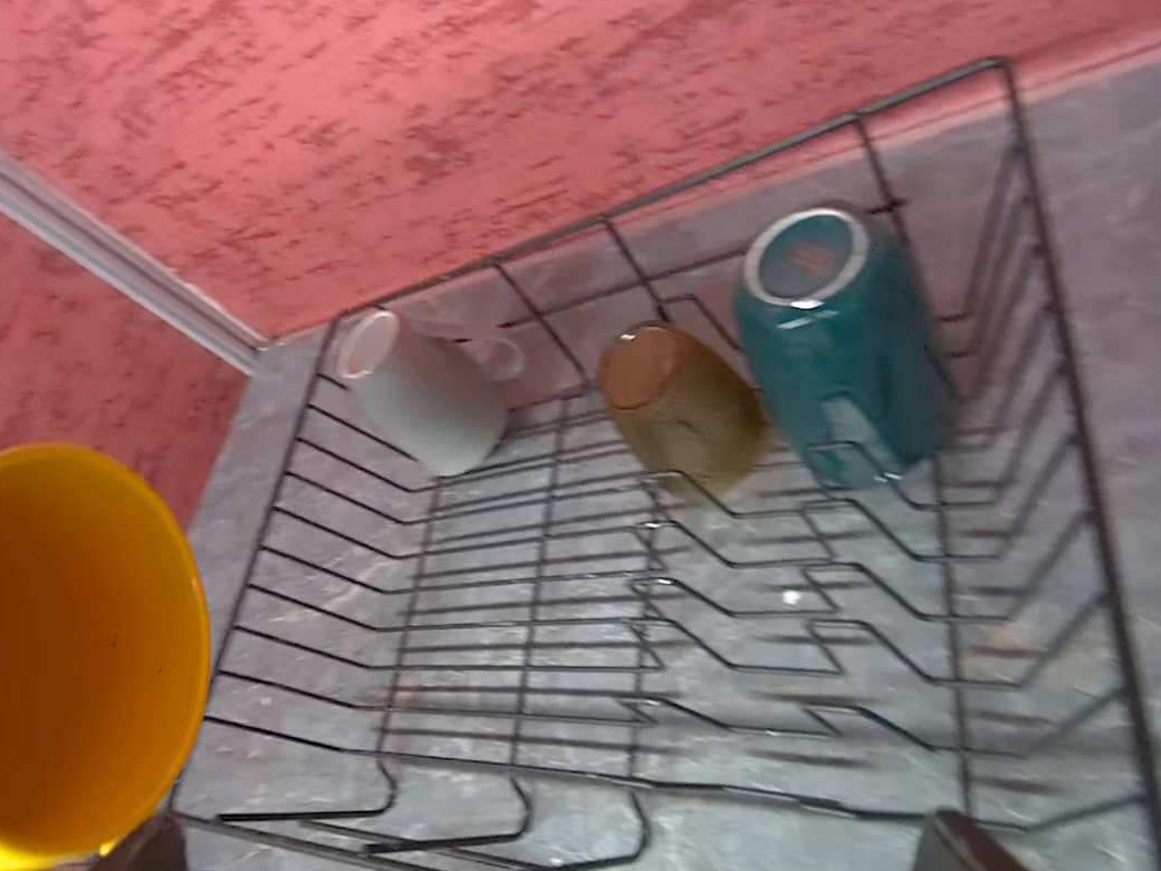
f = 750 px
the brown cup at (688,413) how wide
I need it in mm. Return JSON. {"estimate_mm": 62}
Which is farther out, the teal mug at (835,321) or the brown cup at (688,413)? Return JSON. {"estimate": "brown cup"}
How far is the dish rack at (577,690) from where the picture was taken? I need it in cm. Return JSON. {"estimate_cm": 43.7}
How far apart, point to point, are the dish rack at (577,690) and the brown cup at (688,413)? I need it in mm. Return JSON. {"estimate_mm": 173}
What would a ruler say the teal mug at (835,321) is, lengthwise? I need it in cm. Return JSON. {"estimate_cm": 12.4}
